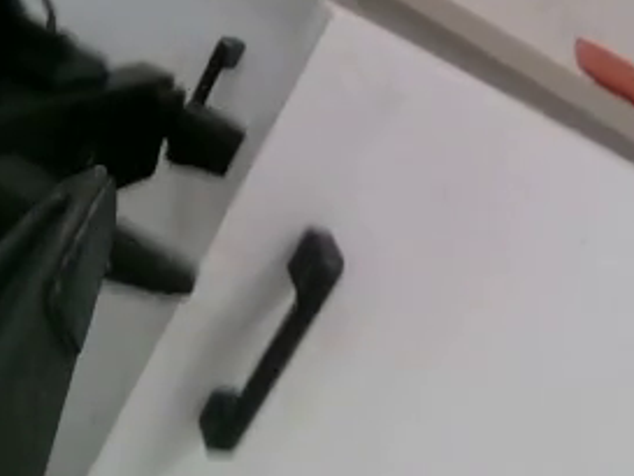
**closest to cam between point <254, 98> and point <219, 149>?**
That would be point <219, 149>.

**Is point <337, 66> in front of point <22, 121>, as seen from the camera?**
no

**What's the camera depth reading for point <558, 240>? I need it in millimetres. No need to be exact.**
Looks like 475 millimeters.

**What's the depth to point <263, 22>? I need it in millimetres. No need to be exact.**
The camera is 522 millimeters from point <263, 22>.

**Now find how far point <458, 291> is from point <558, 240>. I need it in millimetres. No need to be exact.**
roughly 75 millimeters

